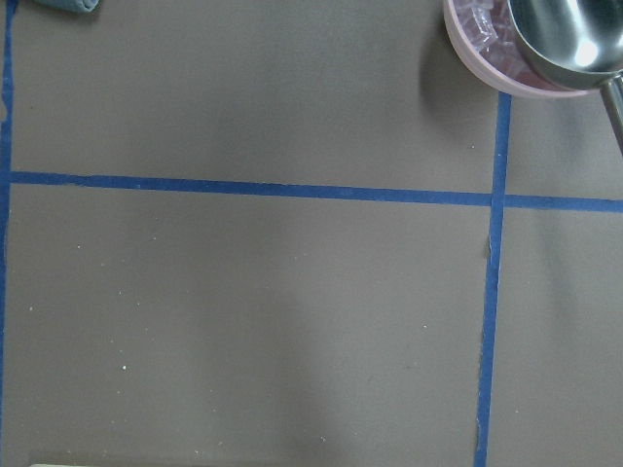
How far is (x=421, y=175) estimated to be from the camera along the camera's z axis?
1.190 feet

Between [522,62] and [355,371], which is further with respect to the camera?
[355,371]

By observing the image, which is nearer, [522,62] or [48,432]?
[522,62]

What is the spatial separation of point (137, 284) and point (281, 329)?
4.90 inches

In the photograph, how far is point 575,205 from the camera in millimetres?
360

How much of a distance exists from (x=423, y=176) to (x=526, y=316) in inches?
5.53

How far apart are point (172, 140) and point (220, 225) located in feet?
0.26

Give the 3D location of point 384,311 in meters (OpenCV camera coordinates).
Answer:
(0.058, 0.065, 0.367)

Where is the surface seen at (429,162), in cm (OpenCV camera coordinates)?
(9.4, -5.6, 36.2)

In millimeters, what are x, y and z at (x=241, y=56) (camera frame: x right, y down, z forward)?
(-57, -141, 363)

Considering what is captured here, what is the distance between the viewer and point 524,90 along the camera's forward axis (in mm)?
294

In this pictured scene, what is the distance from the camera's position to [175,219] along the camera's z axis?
36.9cm

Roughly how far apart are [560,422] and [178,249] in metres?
0.34

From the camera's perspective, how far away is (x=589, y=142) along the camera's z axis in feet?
1.18

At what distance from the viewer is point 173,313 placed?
371 mm

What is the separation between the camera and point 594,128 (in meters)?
0.36

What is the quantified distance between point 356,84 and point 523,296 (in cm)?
21.8

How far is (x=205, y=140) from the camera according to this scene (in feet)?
1.20

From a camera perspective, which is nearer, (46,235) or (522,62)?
(522,62)

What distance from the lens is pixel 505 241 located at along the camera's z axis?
14.28 inches

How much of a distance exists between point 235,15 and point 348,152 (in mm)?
144
